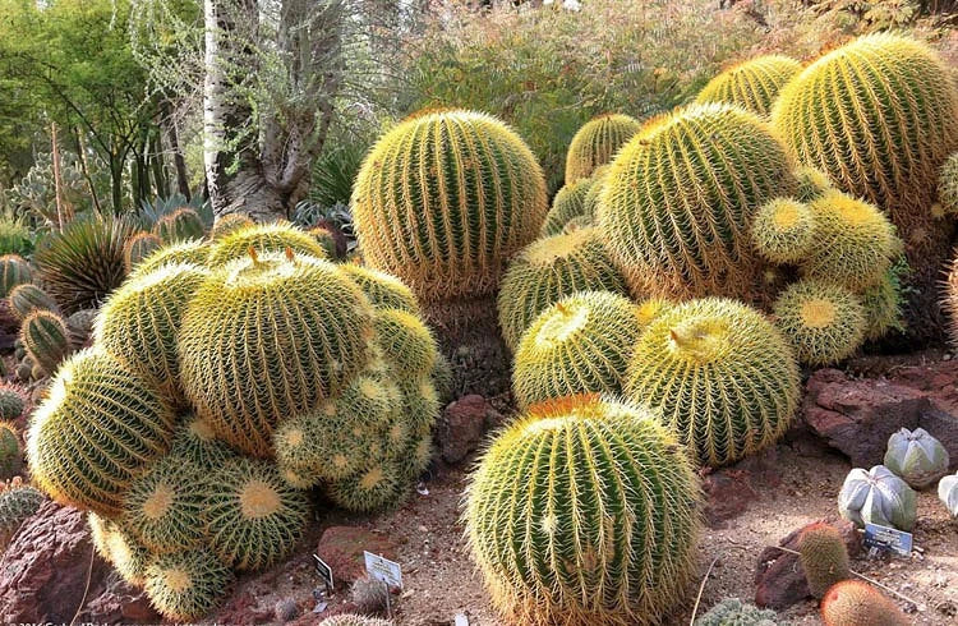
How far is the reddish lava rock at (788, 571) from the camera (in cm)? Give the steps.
Edge pixels: (753, 595), (858, 531)
Actual size ≈ 37.9 cm
Size in pixels = √((858 - 753)² + (595 - 531)²) = 123 px
Focal length ≈ 850 px
Distance = focal length · actual size / size in pixels = 850 · 37.9 / 123 = 261.9 cm
